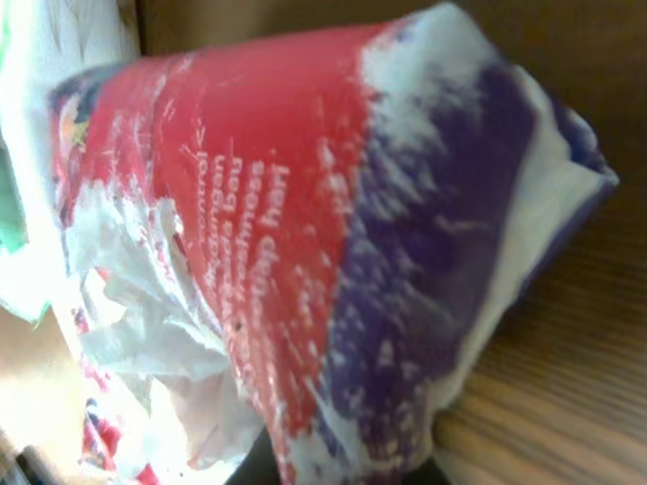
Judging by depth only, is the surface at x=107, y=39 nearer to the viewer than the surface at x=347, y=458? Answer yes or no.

no

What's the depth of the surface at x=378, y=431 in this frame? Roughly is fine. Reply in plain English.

It's about 6 centimeters away.

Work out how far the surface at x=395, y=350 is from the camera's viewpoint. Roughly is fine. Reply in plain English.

6 centimeters or so.

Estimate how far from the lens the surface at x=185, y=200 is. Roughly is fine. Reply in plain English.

8 centimeters from the camera.

